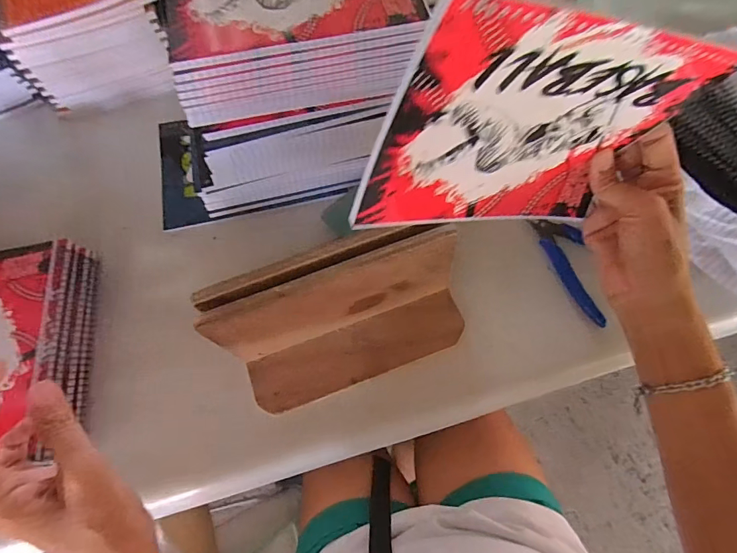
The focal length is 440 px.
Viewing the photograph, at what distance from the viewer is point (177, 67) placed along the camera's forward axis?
0.319m

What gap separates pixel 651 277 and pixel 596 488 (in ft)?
3.170

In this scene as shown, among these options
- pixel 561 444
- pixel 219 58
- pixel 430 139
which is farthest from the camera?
pixel 561 444

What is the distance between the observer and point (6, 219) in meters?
0.475

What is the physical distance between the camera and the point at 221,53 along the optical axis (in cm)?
32.4

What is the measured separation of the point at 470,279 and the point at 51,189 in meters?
0.479

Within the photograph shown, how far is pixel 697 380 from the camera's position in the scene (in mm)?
288

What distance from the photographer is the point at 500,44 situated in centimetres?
19.8

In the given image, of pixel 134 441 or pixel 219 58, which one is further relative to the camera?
pixel 134 441

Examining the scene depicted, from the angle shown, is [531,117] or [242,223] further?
[242,223]

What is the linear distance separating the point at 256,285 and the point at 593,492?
1.083 meters

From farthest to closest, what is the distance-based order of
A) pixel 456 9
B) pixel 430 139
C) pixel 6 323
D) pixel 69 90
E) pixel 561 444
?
pixel 561 444 > pixel 69 90 > pixel 6 323 > pixel 430 139 > pixel 456 9

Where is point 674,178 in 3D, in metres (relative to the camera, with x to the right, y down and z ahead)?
(0.213, -0.068, 0.305)

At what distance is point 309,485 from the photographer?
55.5 centimetres

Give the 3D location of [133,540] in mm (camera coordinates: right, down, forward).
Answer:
(-137, 154, 256)

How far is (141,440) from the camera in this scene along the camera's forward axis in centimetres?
38.2

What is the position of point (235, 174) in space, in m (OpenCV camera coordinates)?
(-0.121, -0.094, 0.402)

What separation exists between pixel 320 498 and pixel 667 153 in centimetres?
50.4

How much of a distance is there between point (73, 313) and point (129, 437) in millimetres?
126

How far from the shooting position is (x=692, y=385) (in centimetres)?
28.9

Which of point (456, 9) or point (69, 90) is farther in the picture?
point (69, 90)

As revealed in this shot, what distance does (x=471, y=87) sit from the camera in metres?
0.218

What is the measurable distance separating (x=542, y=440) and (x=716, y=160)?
2.848ft
